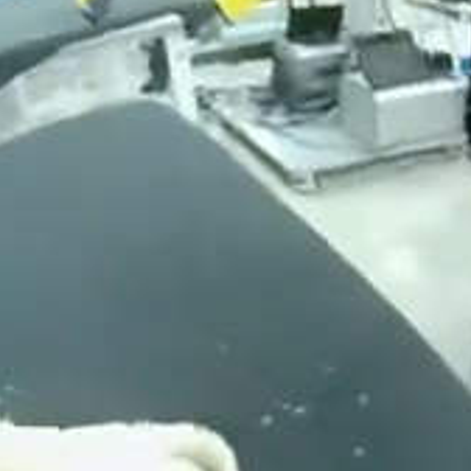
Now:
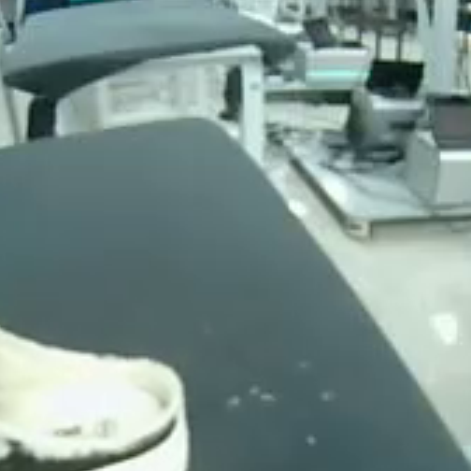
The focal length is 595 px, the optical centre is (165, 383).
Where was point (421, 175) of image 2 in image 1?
[358, 118]
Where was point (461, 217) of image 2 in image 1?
[404, 155]
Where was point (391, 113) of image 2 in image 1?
[316, 60]
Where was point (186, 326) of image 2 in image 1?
[192, 344]
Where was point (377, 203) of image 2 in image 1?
[318, 153]
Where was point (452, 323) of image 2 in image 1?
[415, 264]
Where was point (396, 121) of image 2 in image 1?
[322, 68]
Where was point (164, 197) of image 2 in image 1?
[126, 196]
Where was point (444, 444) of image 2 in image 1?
out of view
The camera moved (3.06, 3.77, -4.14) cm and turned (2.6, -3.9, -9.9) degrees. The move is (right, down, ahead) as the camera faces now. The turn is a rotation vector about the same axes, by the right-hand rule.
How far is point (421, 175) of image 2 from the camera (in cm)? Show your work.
In image 1: (358, 118)
Lens distortion: too large to triangulate
Depth ≈ 182.9 cm
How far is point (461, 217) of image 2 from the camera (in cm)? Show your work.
In image 1: (404, 155)
Lens distortion: too large to triangulate
Depth ≈ 186.4 cm
